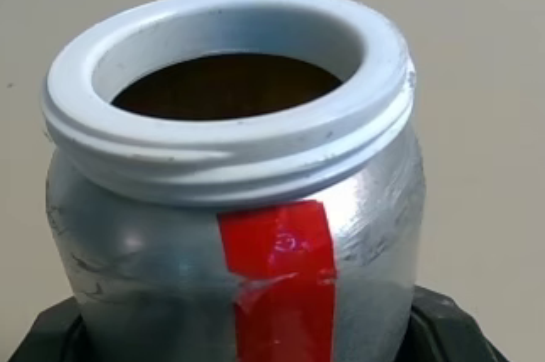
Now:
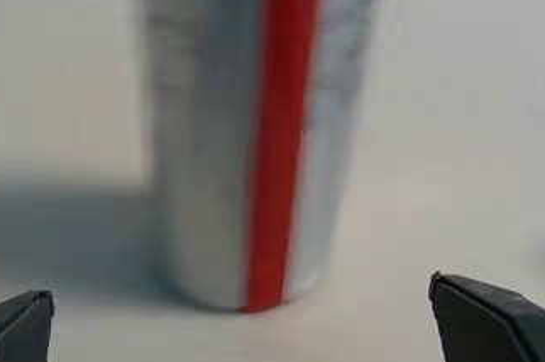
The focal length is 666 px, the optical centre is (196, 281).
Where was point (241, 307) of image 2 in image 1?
out of view
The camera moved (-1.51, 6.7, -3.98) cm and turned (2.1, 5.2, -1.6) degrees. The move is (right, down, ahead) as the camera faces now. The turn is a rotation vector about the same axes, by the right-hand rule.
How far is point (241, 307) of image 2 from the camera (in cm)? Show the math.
Match in image 1: out of view, so can't triangulate
Depth by eye ≈ 17.4 cm
